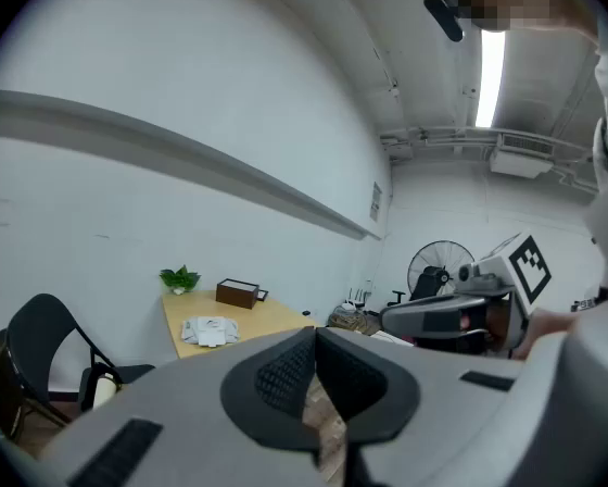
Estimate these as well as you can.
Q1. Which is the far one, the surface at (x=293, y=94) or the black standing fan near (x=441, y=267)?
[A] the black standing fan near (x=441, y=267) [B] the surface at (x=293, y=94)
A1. A

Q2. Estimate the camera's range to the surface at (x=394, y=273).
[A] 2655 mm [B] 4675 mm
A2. A

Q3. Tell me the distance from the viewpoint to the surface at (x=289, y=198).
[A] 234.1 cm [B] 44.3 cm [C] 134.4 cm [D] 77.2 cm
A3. C

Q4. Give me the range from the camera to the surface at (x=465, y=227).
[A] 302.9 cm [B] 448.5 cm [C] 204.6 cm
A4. C

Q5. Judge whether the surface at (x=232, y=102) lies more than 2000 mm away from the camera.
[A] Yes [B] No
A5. B

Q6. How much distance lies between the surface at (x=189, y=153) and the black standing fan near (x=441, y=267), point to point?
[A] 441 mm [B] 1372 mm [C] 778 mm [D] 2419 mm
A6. D

